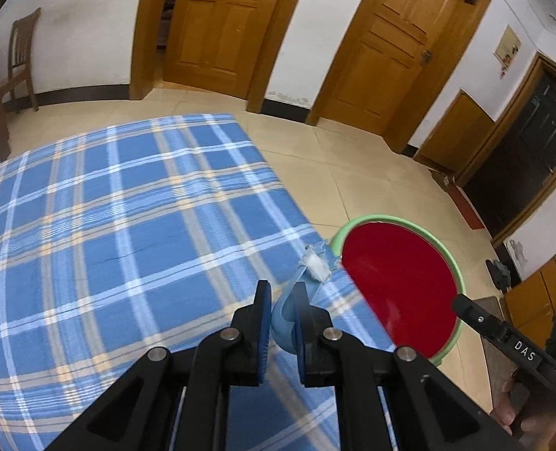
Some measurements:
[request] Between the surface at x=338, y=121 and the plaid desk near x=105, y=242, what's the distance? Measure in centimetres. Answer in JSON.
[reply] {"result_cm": 208.9}
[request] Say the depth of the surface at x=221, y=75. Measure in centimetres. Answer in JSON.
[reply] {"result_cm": 151.6}
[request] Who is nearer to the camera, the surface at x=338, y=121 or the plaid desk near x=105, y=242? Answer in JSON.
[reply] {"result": "plaid desk near x=105, y=242"}
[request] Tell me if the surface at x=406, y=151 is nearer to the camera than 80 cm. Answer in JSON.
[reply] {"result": false}
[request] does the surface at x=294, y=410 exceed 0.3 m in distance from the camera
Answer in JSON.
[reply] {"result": false}
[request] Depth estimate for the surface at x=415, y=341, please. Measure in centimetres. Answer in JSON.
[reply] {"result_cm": 32.9}
